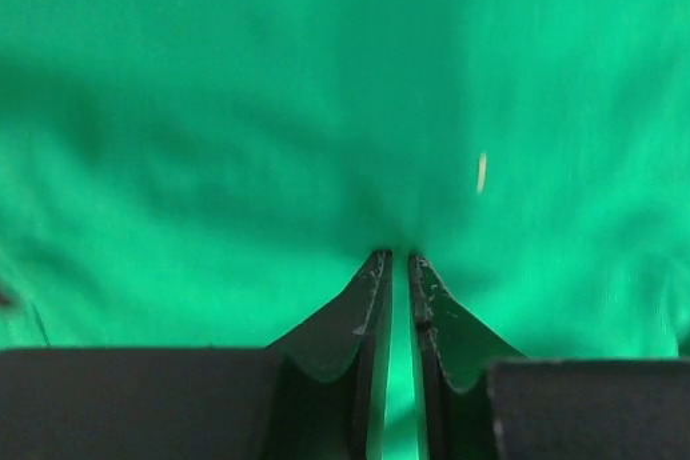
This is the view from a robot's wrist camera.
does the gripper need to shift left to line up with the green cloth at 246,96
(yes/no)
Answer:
yes
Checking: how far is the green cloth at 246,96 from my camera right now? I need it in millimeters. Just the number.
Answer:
125
